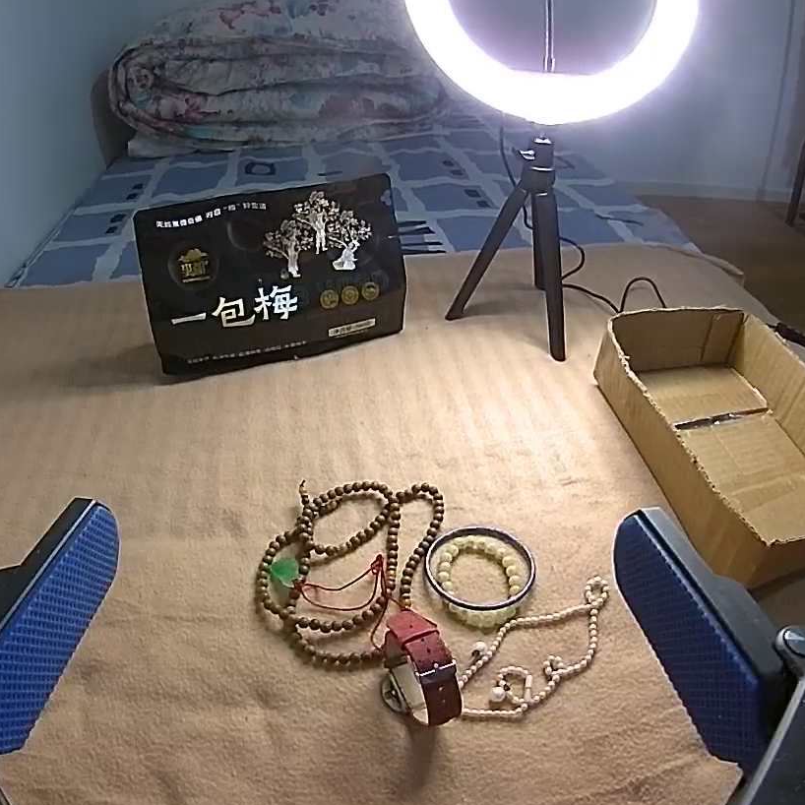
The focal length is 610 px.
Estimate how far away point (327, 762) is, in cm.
25.7
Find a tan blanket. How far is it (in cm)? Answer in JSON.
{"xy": [229, 801], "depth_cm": 23.5}
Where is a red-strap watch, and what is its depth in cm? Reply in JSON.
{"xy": [420, 663], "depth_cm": 25.7}
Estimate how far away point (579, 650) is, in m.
0.306
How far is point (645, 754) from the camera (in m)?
0.243
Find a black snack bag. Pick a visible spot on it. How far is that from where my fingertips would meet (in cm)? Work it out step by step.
Where the fingertips would meet: pixel (358, 494), depth ≈ 13.1 cm
Black snack bag: pixel (251, 278), depth ≈ 52.7 cm
Ahead = object depth - fingertip depth = 52.7 - 13.1 = 39.6 cm
Right of the fingertips ≈ -9.5 cm
Down from the fingertips ≈ -8.5 cm
Distance = √(ahead² + right² + down²) = √(39.6² + (-9.5)² + (-8.5)²) = 41.6 cm
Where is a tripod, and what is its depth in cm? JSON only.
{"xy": [535, 184], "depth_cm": 53.7}
